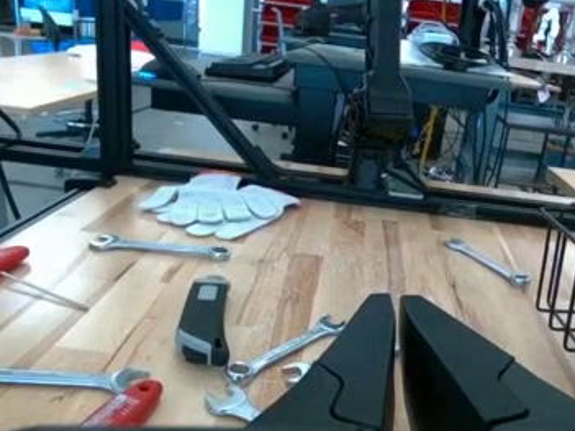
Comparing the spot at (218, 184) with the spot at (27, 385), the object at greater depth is the spot at (218, 184).
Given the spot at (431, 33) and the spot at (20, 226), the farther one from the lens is the spot at (431, 33).
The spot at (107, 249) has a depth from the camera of 0.557 m.
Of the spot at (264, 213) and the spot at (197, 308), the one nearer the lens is the spot at (197, 308).
